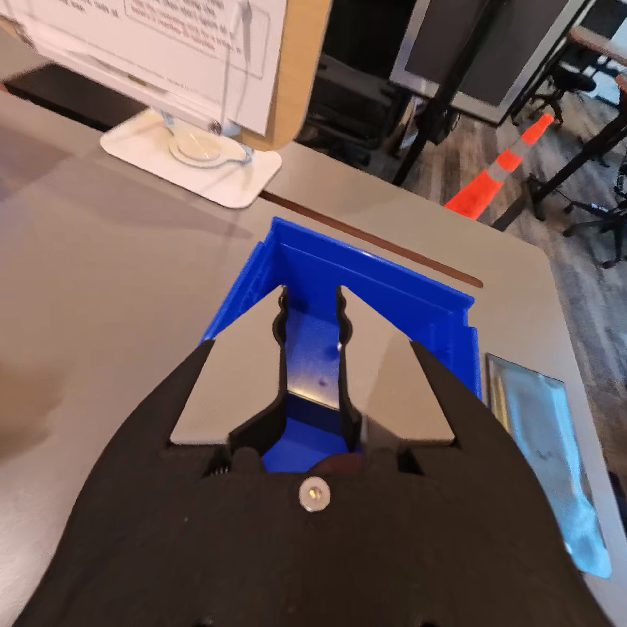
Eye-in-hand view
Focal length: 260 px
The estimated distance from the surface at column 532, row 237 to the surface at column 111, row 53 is 255.4 centimetres.
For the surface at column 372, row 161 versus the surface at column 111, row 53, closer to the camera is the surface at column 111, row 53.
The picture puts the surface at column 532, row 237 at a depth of 198.4 centimetres.
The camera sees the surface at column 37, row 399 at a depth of 22.2 centimetres.
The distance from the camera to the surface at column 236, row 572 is 4.1 centimetres.
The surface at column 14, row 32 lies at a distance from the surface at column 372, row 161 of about 197.7 centimetres.
